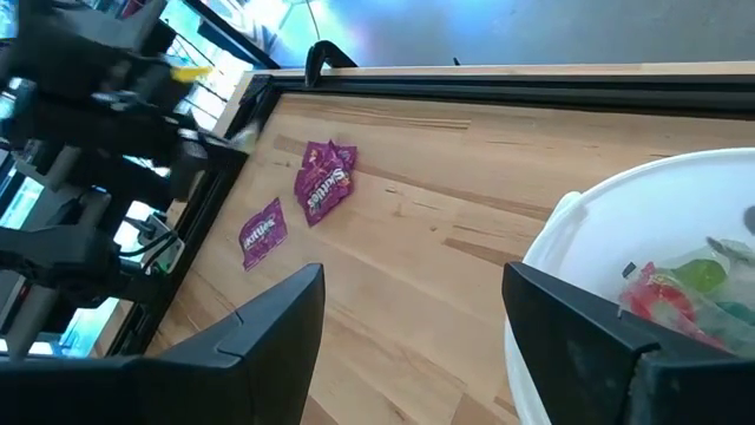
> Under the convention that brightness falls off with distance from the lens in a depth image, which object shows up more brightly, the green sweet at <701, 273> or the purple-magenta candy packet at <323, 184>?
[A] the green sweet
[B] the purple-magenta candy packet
[A]
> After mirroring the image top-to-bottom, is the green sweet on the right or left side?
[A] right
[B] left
[A]
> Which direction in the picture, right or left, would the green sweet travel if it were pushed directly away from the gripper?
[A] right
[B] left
[A]
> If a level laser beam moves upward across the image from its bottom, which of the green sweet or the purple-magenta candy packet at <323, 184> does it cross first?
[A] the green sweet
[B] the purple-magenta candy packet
[A]
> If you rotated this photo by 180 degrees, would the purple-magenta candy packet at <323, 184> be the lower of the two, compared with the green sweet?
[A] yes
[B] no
[A]
